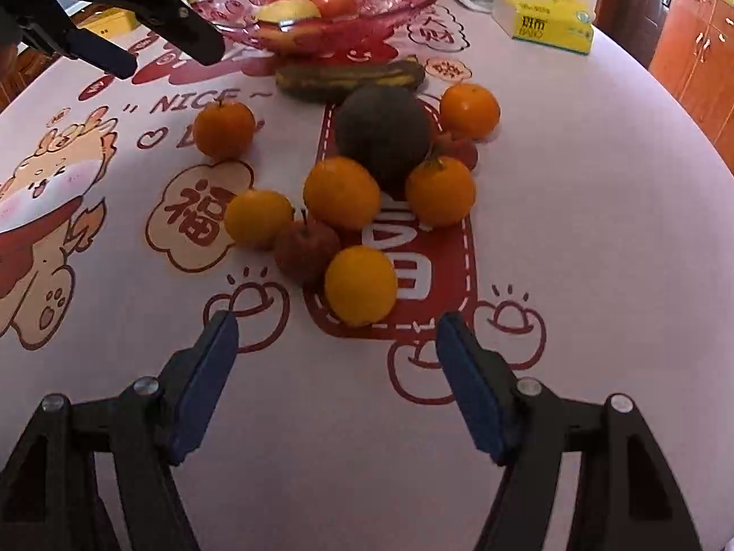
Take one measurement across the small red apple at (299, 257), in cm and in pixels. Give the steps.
True size ≈ 3.0 cm
Opposite edges: (287, 276), (322, 223)
Size in the image = √((322 - 287)² + (276 - 223)²) = 64 px
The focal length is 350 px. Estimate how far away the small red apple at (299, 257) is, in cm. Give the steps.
Distance from the camera = focal length · true size / size in the image = 350 · 3.0 / 64 = 16.4 cm
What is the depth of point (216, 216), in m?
0.205
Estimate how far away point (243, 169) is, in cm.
23.0
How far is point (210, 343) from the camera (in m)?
0.094
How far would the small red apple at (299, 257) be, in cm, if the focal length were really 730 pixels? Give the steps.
Distance from the camera = focal length · true size / size in the image = 730 · 3.0 / 64 = 34.2 cm
